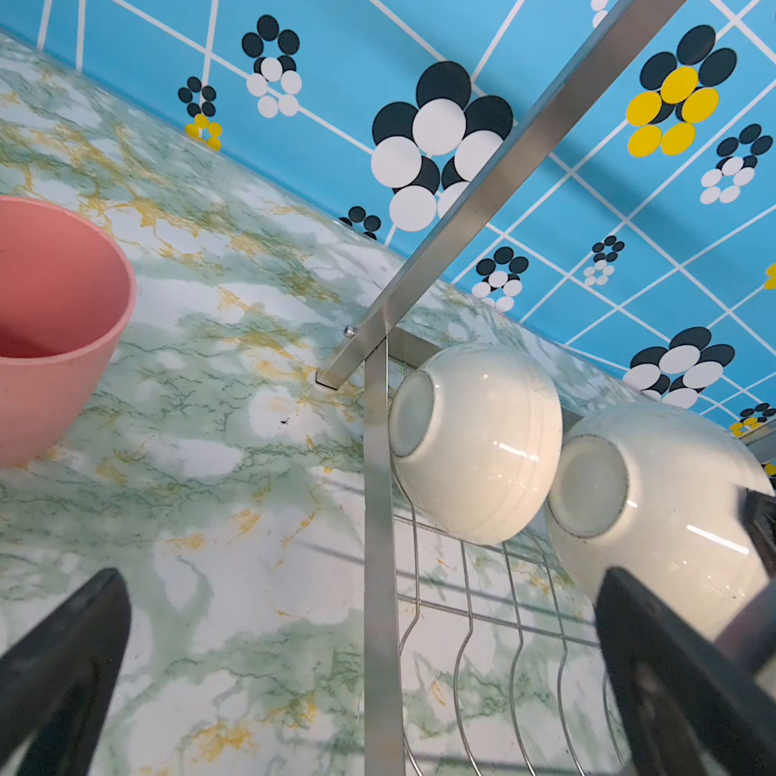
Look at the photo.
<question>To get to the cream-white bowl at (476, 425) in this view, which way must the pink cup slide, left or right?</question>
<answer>right</answer>
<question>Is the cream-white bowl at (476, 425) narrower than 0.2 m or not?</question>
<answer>yes</answer>
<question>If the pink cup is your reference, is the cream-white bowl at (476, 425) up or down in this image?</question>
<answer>down</answer>
